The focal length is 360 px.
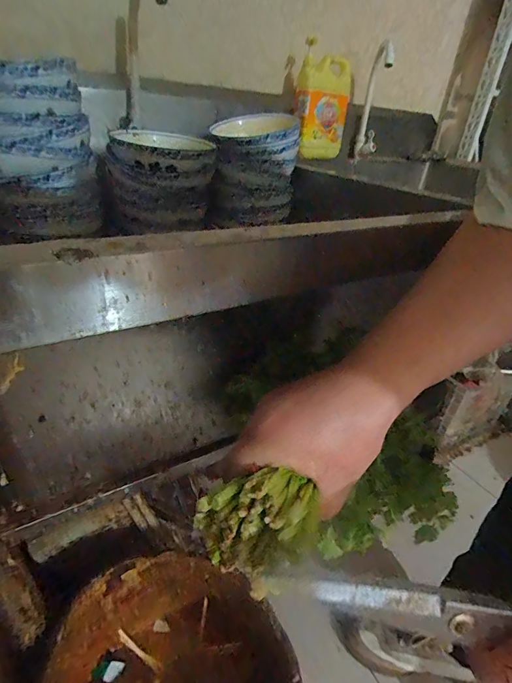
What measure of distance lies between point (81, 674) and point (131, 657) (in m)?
0.07

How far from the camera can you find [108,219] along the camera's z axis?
0.66 meters

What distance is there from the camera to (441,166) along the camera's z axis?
1287mm

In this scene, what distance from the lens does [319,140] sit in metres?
1.01

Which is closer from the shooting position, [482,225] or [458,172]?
[482,225]

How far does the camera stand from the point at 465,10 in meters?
1.18

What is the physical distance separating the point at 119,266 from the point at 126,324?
0.04 m

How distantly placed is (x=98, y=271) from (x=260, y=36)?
1.09m

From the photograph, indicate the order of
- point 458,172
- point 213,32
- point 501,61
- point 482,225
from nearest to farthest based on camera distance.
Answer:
point 482,225, point 213,32, point 501,61, point 458,172

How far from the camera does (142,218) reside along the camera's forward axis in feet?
2.27

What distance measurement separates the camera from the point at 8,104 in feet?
1.68

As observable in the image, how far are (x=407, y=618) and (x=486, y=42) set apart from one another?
168.6 cm

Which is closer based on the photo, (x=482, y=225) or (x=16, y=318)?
(x=16, y=318)

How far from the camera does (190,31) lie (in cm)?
88.1

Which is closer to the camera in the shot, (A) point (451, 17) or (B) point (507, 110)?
(B) point (507, 110)

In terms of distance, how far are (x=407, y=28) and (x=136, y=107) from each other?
89.3 centimetres

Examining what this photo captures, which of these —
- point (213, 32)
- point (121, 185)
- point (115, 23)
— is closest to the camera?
point (121, 185)

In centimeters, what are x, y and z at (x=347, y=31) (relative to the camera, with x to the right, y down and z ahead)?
(25.6, -86.4, 101.7)

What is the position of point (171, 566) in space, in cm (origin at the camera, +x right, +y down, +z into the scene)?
(-13.1, 34.8, 56.4)

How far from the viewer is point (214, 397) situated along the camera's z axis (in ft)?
1.38

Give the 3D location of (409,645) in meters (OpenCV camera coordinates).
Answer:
(0.275, 0.546, 0.655)

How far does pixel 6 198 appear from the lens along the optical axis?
0.56 m

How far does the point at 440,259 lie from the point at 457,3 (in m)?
1.36
